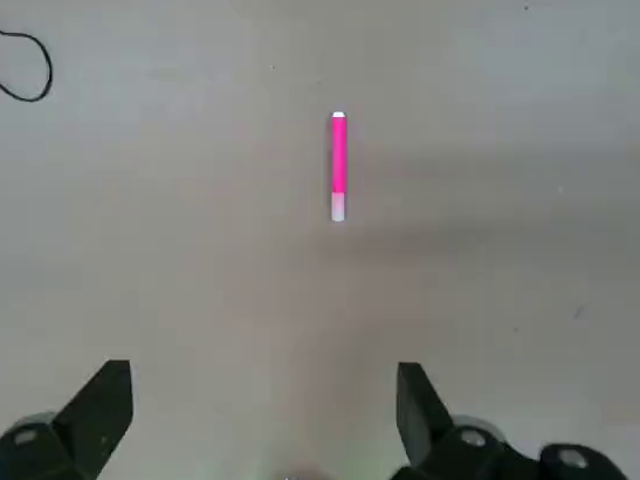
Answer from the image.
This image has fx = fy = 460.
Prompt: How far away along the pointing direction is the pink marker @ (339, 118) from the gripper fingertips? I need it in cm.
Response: 40 centimetres in the pointing direction.

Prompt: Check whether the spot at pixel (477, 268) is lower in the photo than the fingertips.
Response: No.

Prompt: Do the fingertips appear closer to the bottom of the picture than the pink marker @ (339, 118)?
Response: Yes.

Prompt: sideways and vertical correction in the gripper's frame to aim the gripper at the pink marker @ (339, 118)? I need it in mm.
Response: Shift 59 millimetres right and 123 millimetres up.

